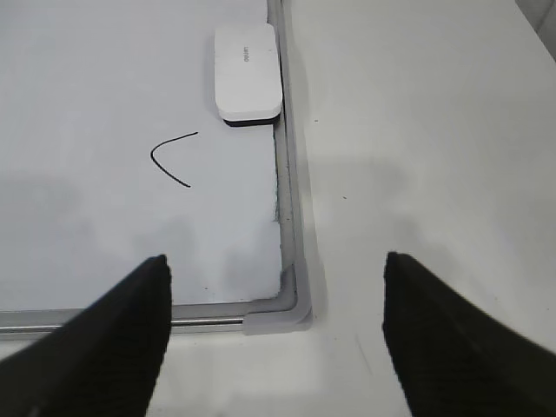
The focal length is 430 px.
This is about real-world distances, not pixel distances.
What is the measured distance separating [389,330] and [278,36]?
1.402 feet

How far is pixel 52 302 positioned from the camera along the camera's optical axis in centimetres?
30.3

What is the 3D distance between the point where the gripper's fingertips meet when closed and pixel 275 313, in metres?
0.18

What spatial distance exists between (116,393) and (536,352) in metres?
0.08

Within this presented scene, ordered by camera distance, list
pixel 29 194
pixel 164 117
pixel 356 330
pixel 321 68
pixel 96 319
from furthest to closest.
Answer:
pixel 321 68 > pixel 164 117 > pixel 29 194 > pixel 356 330 > pixel 96 319

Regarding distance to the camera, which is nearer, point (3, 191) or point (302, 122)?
point (3, 191)

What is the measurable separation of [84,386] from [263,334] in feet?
0.80

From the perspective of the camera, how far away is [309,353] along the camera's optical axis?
0.969 feet

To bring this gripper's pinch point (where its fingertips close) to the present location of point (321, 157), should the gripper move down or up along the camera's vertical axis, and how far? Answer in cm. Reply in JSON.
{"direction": "up", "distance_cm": 5.8}

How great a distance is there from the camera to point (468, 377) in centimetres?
7.2

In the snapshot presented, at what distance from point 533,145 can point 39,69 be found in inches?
19.57

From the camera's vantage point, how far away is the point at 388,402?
279 mm

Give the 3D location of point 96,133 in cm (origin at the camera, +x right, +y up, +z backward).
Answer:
(-16.9, 5.5, -39.5)

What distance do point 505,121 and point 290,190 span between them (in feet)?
0.76

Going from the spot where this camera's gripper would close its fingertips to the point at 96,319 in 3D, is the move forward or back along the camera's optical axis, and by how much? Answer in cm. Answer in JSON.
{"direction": "back", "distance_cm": 3.6}

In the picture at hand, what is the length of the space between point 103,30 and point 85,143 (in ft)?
0.56

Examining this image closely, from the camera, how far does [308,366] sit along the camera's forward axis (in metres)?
0.29

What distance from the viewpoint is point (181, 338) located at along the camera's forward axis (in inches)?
11.79

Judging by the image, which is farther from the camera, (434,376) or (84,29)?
(84,29)

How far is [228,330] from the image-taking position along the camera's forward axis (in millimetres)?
300

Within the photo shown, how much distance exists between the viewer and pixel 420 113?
1.404 feet

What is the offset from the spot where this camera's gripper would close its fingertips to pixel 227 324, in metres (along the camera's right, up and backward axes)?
(-0.035, -0.064, -0.170)

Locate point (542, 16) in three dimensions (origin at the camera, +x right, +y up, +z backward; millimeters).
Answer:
(337, 225, -550)

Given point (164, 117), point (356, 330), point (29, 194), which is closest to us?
point (356, 330)

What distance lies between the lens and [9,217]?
0.34 m

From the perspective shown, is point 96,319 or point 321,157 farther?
point 321,157

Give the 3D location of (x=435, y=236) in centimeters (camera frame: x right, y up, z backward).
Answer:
(12.7, -3.6, -34.8)
